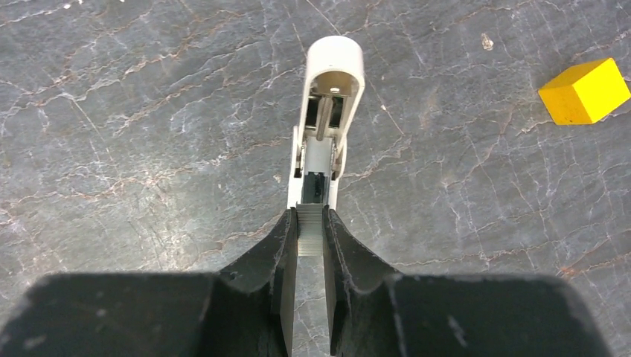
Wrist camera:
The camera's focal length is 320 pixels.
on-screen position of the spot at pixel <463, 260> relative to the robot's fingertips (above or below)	Below.
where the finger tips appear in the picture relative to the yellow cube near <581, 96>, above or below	Below.
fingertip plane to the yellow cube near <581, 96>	5.9cm.
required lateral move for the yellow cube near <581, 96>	Right.
